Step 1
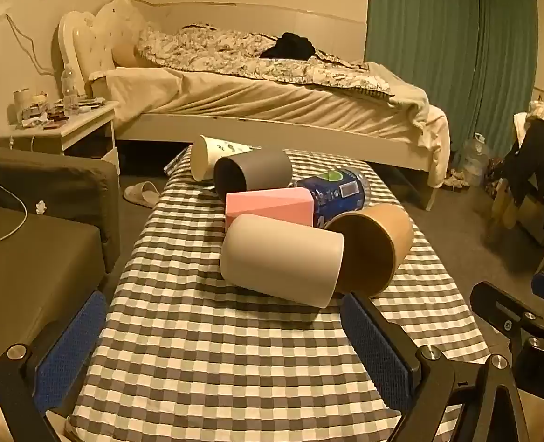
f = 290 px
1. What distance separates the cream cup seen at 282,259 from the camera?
23.4 cm.
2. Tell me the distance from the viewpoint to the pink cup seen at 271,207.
30.2 cm.
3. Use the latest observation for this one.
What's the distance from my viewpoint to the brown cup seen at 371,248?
32.0 cm.
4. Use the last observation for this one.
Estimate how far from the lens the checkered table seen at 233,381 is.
19.0 cm.
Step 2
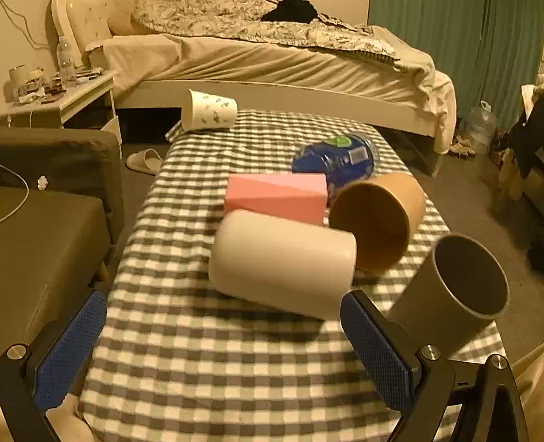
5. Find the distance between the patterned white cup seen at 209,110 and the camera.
41.8 cm.
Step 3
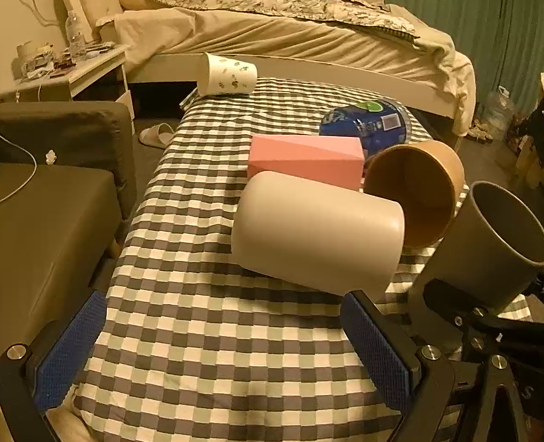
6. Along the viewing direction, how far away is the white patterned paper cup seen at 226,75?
37.5 cm.
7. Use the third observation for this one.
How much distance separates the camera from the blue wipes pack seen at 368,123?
27.0 cm.
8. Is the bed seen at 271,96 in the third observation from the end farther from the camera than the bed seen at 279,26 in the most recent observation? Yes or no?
Yes.
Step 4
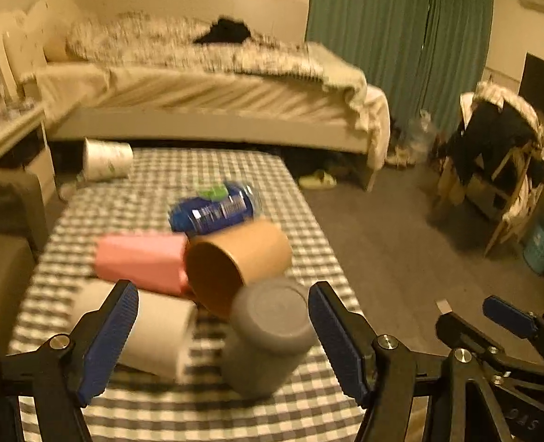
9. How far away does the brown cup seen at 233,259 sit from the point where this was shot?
23.8 cm.
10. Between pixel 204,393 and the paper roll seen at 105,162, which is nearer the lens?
Pixel 204,393.
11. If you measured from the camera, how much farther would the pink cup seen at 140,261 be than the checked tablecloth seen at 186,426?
6.9 cm.
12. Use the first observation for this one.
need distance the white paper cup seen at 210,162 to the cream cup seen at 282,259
21.6 cm.
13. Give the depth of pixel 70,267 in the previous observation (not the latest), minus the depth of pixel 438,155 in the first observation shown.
-92.4 cm.
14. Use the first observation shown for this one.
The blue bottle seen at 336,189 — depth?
34.1 cm.
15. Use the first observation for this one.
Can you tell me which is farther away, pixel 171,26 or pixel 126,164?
Pixel 171,26.
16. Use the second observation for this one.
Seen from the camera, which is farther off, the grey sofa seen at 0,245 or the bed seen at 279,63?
The bed.
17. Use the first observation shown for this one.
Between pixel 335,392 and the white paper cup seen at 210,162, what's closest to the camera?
Pixel 335,392.
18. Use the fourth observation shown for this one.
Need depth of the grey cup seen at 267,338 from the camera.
17.4 cm.
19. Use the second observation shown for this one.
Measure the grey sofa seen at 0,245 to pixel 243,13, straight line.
174.4 cm.
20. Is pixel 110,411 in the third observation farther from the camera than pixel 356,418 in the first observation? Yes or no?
No.
